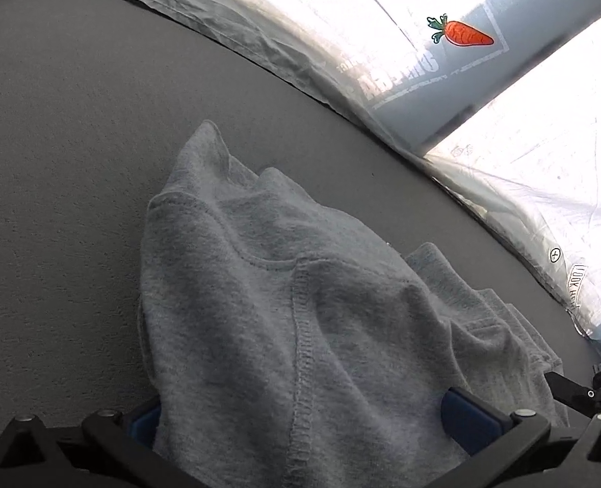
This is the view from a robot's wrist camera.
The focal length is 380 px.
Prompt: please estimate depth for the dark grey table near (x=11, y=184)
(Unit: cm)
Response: 14.7 centimetres

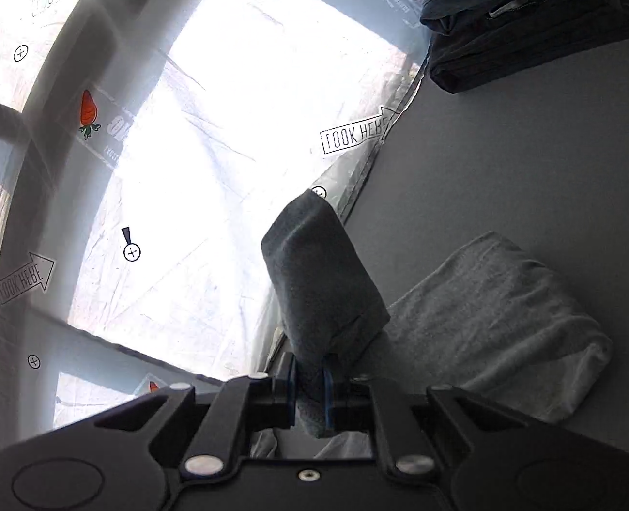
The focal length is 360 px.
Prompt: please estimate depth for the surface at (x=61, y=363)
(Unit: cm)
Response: 48.9 centimetres

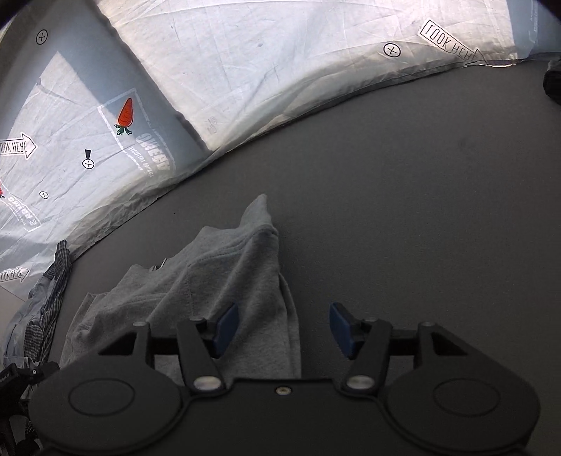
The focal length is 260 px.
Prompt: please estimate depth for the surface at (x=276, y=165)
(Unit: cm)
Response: 33.3 centimetres

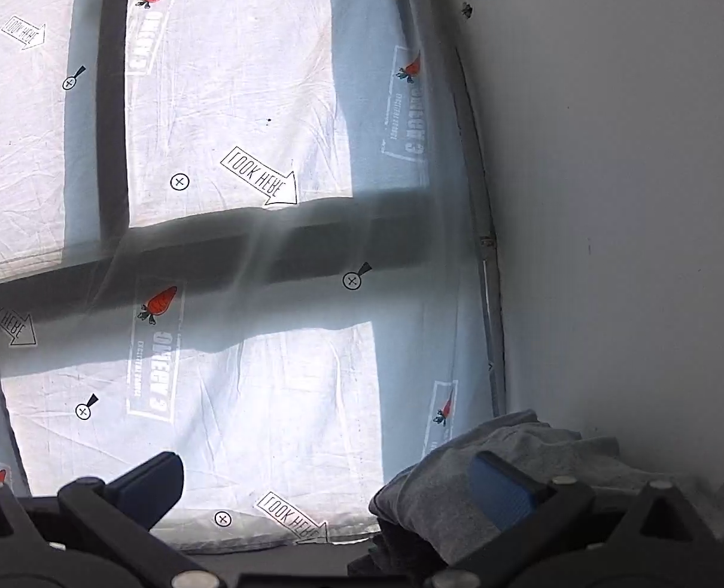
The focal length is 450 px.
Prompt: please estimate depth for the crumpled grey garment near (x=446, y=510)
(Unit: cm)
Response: 34.1 centimetres

